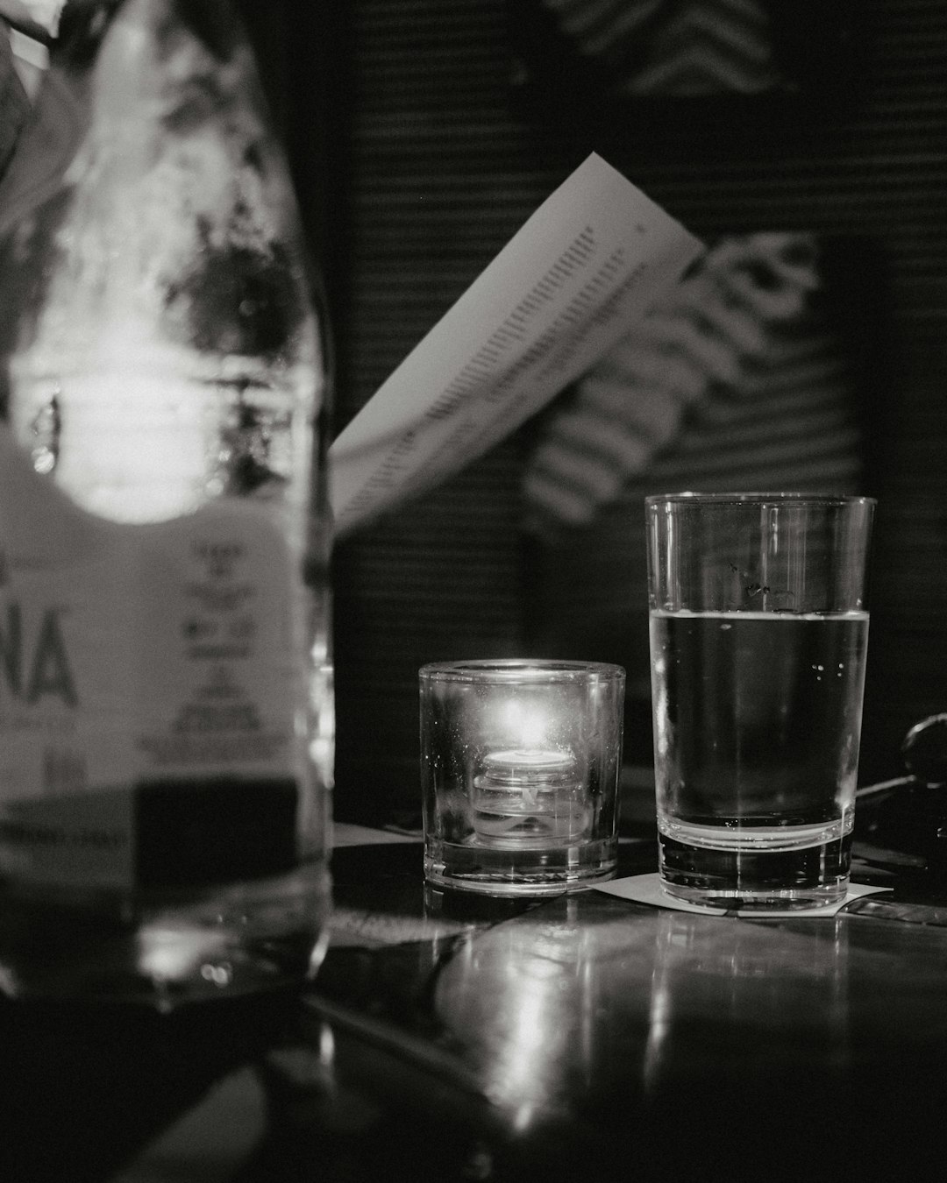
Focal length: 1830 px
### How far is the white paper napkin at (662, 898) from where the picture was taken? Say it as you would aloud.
five hundred seventy-three millimetres

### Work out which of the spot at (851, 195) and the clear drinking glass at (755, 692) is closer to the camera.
the clear drinking glass at (755, 692)

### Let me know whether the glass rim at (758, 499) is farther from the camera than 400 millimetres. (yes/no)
yes

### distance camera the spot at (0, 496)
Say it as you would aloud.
four hundred seventy-one millimetres

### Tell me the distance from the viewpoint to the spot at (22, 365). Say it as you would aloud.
five hundred thirty-three millimetres

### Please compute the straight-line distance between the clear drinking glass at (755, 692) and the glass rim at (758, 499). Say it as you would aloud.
sixty millimetres

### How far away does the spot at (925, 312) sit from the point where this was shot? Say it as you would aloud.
seven hundred ninety-nine millimetres

